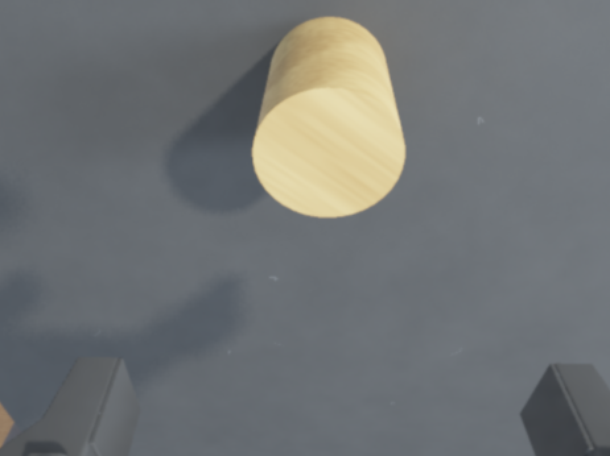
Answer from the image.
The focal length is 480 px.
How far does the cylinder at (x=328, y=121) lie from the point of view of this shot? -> 13.5 cm
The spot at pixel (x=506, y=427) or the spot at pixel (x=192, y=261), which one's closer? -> the spot at pixel (x=192, y=261)
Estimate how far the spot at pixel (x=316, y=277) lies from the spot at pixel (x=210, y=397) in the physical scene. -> 15.1 cm
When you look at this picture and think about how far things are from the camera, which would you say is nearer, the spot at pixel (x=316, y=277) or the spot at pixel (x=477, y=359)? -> the spot at pixel (x=316, y=277)
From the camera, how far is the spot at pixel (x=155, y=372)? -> 33.0 cm
